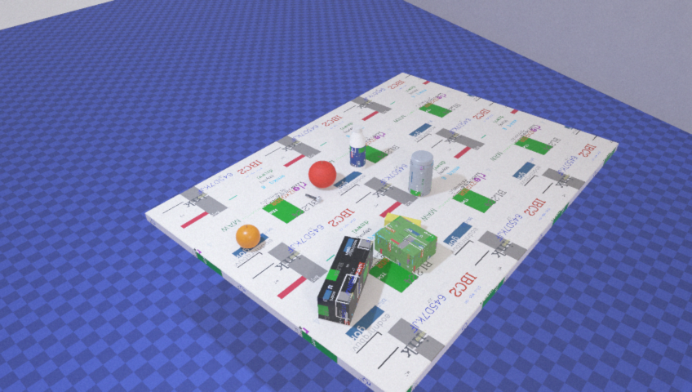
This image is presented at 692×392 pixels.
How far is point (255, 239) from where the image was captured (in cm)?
132.8

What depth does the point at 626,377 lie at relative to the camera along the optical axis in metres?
1.735

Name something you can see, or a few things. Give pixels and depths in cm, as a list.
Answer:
- box (405,243): 127.7 cm
- jar (420,173): 146.2 cm
- bottle (357,149): 157.6 cm

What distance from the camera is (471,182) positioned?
1.572 metres

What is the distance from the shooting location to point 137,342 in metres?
1.875

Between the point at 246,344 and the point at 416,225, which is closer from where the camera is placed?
the point at 416,225

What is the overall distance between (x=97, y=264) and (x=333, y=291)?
1474 mm

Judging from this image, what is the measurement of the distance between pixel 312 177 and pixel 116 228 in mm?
1297

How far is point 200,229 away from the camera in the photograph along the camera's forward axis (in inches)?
55.83

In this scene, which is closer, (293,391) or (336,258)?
(336,258)

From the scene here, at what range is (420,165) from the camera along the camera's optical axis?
4.754 ft

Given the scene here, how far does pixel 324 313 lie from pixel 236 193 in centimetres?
54.8

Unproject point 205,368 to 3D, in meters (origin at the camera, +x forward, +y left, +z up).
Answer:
(1.785, 0.482, -0.591)

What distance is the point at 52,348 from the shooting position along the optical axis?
1.860m

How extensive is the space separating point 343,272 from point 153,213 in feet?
2.054

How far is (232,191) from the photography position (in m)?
1.552

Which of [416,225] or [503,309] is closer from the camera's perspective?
[416,225]

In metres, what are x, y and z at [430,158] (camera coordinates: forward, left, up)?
(1.455, -0.236, 0.106)
